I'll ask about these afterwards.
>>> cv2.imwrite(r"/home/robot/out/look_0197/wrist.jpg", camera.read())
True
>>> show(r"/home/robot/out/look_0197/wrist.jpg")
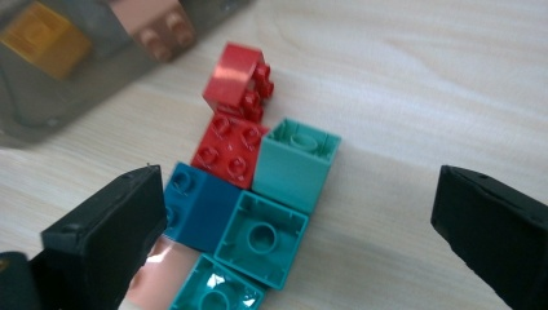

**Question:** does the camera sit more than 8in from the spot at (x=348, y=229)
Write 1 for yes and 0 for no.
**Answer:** 0

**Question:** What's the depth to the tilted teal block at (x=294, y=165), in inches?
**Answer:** 4.8in

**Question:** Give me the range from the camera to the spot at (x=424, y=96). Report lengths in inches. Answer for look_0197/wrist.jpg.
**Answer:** 6.0in

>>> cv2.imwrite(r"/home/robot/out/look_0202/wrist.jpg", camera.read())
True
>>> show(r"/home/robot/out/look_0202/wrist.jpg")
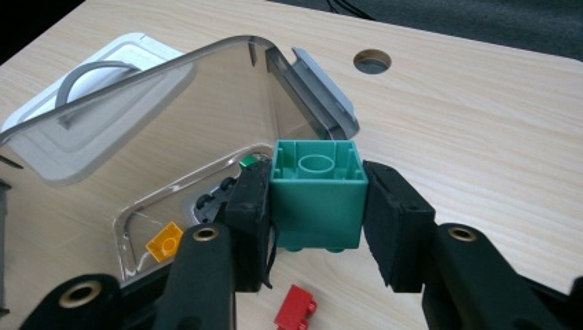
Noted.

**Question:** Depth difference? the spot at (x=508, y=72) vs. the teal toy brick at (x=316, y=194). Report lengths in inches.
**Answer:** 11.0in

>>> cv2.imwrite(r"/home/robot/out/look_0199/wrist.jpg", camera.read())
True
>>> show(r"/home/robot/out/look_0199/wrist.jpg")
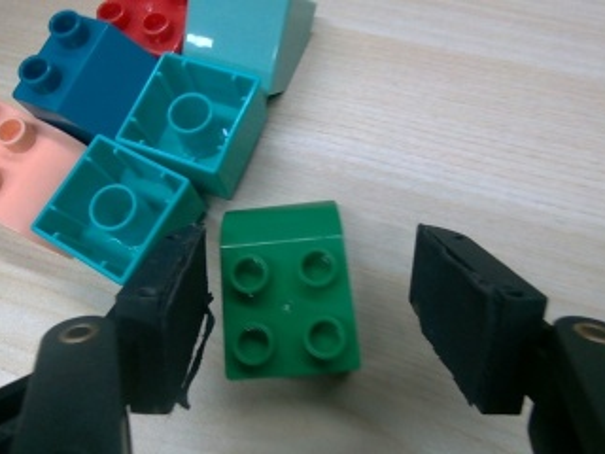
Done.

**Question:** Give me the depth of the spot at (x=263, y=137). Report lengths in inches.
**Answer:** 5.3in

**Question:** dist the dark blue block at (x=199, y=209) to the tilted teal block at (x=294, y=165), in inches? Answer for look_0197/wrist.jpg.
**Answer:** 1.8in

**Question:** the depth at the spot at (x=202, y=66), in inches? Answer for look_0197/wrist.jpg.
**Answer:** 6.9in

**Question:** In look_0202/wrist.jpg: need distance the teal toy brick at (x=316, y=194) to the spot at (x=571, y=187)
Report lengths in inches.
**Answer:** 13.0in

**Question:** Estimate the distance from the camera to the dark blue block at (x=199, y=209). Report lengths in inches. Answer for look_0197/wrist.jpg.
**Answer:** 4.8in

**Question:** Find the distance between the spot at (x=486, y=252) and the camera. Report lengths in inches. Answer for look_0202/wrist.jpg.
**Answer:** 2.5in

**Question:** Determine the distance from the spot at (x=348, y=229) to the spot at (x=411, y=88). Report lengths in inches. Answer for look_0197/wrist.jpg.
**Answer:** 3.4in

